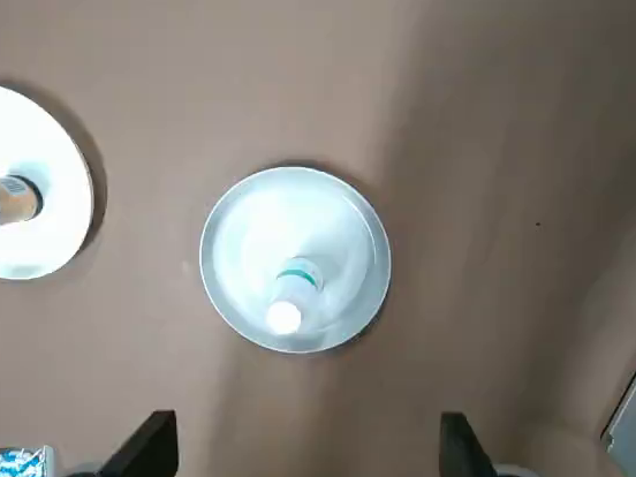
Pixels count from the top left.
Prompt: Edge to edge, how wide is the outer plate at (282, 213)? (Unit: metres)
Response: 0.184

